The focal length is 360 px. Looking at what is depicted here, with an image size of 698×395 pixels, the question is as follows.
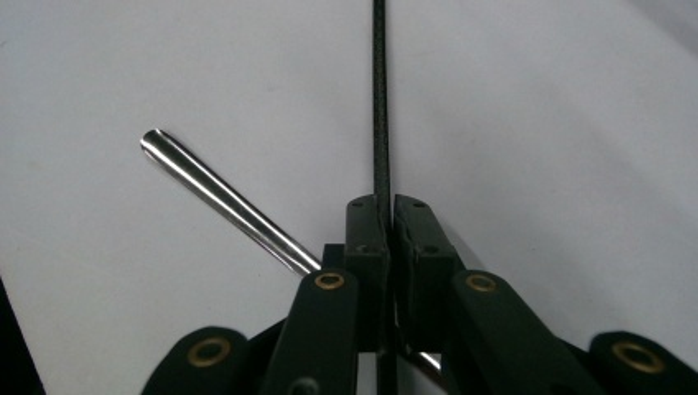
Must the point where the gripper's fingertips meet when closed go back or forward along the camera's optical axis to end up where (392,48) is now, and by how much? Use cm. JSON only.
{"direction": "forward", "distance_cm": 1.8}

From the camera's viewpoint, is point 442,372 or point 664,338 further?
point 664,338

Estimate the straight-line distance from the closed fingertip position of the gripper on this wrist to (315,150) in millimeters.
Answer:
33

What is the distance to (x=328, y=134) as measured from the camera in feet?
0.402

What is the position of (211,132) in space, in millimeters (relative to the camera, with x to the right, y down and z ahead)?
(-48, -23, 125)

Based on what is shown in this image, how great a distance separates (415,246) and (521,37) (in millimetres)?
99

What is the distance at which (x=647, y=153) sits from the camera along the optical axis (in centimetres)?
11.4

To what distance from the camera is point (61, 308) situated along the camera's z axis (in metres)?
0.111

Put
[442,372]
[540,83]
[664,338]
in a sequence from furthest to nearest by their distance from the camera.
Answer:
[540,83] > [664,338] > [442,372]

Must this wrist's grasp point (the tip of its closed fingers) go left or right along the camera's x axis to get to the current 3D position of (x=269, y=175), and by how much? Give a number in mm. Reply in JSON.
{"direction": "left", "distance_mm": 35}

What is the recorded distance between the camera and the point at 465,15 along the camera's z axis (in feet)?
0.436

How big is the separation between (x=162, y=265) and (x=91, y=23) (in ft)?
0.347

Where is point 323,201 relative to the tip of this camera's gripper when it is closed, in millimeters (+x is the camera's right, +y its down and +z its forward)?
(-17, -7, 3)

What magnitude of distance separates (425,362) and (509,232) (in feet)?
0.164

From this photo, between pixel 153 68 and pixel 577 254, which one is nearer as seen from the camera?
pixel 577 254

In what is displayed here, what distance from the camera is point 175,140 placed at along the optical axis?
0.411 feet

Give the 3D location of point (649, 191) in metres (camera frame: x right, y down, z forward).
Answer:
(0.094, -0.002, 0.111)

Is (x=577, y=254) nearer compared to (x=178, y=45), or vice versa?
(x=577, y=254)

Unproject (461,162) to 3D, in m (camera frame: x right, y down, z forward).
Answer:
(0.037, -0.012, 0.117)

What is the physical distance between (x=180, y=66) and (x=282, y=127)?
0.049 meters

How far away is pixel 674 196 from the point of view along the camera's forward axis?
0.110 meters

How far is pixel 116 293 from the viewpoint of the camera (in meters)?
0.111

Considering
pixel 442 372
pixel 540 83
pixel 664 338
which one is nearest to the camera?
pixel 442 372

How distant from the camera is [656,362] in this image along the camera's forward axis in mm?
53

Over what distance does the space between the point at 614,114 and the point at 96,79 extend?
0.612 feet

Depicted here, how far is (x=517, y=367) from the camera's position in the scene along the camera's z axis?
0.050m

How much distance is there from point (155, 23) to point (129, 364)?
12.4 centimetres
